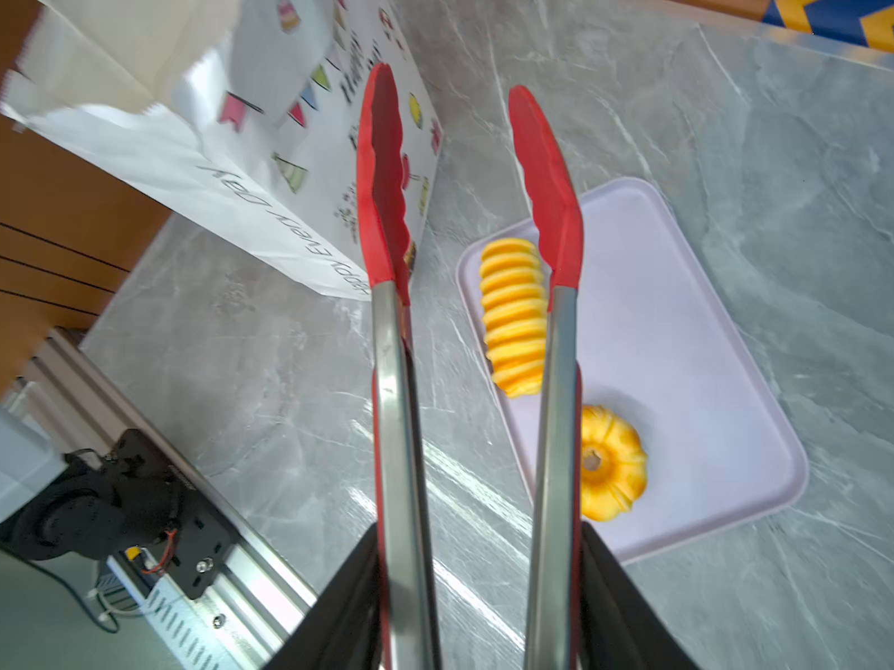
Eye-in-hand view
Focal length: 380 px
* **Up/down to aim the fingers at the white paper bag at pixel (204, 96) (camera frame):** up
* **fingertip-to-lilac tray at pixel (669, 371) distance (centimetres):** 30.2
* **left or right from the jaws to the yellow ridged pastry at pixel (613, 484):** right
* **fingertips to the white paper bag along approach axis (centimetres):** 13.6
* **the white paper bag left or right of hand:** left
